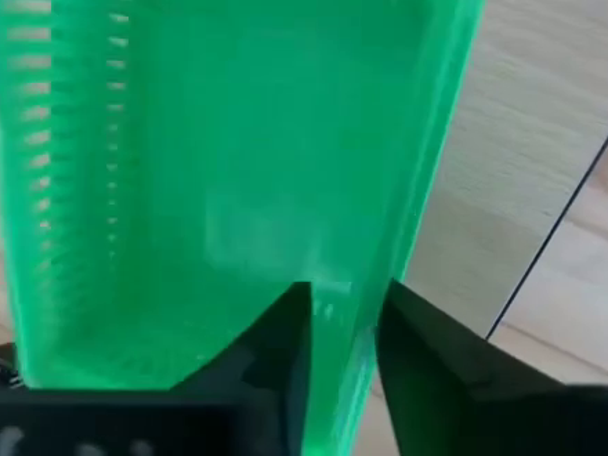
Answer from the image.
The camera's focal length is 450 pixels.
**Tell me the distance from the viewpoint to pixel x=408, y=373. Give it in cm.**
8.6

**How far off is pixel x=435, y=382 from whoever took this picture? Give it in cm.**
7.3

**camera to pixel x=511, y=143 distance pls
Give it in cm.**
21.6

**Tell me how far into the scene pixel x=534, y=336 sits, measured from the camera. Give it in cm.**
23.4

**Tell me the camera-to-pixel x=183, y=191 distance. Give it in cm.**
17.5

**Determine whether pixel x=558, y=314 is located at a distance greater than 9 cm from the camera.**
yep

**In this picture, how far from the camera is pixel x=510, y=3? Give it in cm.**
20.4

